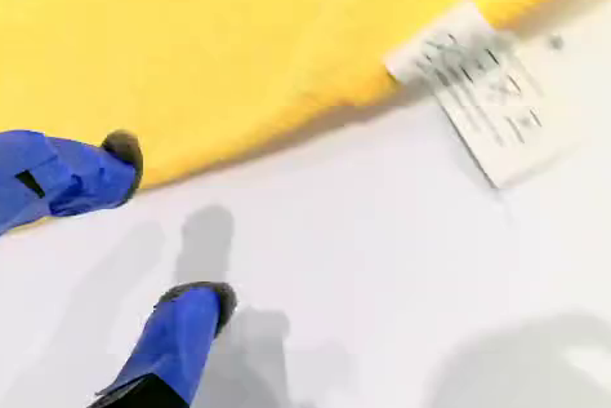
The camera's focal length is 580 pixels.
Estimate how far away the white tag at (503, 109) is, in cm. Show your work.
True size ≈ 4.8 cm
Edge pixels: (428, 29), (549, 159)
Size in pixels = √((549 − 428)² + (159 − 29)²) = 178 px
Distance from the camera = focal length × true size ÷ size in pixels = 580 × 4.8 ÷ 178 = 15.6 cm
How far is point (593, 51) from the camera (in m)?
0.15
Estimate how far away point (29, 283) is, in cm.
21.6
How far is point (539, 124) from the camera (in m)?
0.15
